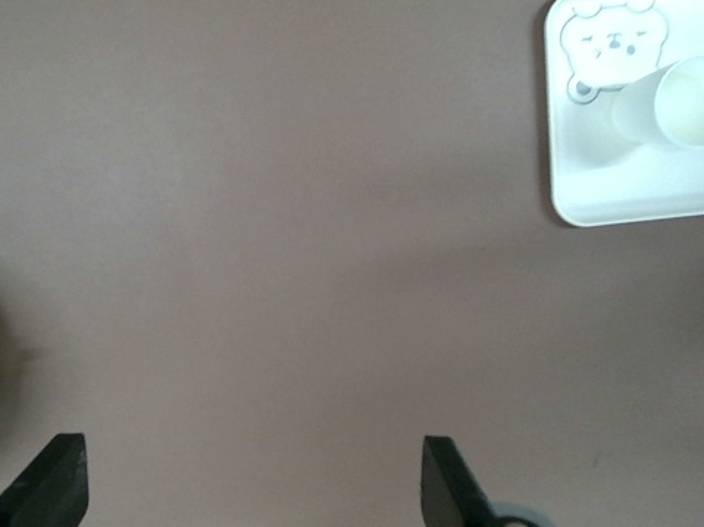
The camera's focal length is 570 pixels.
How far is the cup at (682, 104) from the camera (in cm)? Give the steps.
Physical size ≈ 7.4 cm
Endpoints: (666, 66), (700, 147)
Apparent size = √((700 - 666)² + (147 - 66)²) = 88 px
Distance from the camera = focal length · physical size / apparent size = 570 · 7.4 / 88 = 47.9 cm
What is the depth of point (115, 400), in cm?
57.9
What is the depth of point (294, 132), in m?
0.546
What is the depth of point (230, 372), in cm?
57.6
